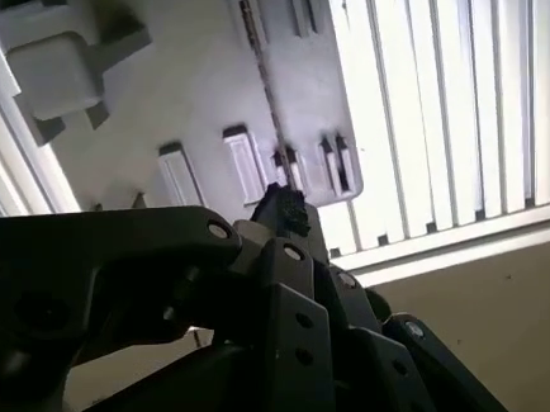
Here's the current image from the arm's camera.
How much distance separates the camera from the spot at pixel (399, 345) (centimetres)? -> 9.8
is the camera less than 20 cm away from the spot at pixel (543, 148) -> no
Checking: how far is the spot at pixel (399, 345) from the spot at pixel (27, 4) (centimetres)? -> 28.1
